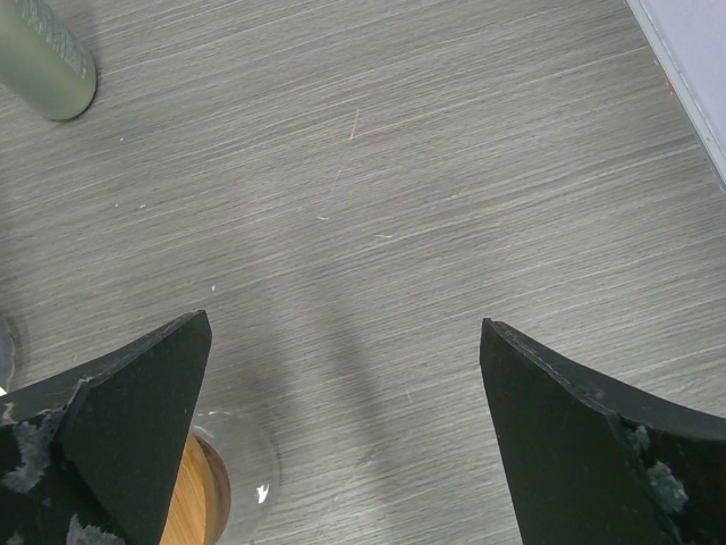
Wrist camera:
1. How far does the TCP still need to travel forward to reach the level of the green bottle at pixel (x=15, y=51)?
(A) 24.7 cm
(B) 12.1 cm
(A)
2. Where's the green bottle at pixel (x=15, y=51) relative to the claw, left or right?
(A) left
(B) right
(A)
